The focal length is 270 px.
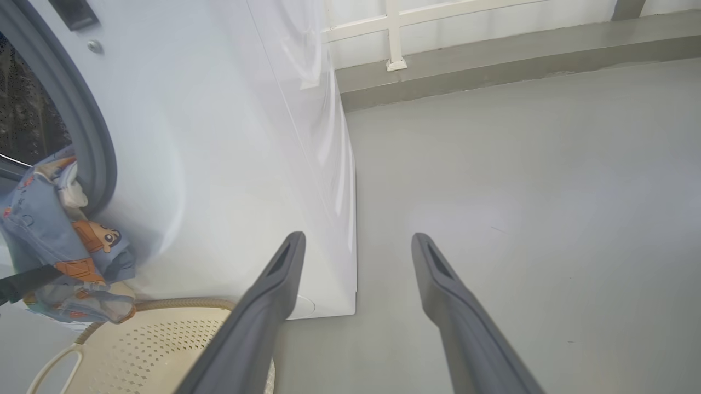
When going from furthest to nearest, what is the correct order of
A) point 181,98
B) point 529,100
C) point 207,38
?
point 529,100
point 181,98
point 207,38

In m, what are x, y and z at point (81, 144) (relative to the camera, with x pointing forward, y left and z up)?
(0.222, 0.233, 0.065)

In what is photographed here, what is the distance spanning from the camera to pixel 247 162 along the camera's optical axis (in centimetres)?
21.8

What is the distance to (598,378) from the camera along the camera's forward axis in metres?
0.332

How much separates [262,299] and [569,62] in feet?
3.916

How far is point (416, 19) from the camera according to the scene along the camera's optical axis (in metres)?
0.901

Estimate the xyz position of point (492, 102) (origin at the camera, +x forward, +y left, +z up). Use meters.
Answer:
(0.837, -0.447, 0.371)

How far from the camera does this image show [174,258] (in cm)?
31.4

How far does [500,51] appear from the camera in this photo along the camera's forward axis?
36.33 inches

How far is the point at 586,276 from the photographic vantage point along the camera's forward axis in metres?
0.422

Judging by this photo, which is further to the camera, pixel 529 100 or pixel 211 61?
pixel 529 100

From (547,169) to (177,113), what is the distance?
70.0 centimetres

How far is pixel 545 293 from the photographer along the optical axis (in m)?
0.419

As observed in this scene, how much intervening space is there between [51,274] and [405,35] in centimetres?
117.4

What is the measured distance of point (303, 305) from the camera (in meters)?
0.409

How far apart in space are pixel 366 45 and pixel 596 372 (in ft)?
3.732

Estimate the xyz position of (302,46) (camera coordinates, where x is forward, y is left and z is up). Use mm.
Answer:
(327, 60, 214)

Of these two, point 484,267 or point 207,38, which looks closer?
point 207,38

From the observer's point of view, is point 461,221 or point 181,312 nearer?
point 181,312

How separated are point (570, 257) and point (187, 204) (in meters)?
0.571

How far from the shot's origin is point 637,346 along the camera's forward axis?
0.343 m

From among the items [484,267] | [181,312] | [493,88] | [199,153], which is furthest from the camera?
[493,88]

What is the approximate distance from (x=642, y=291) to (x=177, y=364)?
775 mm
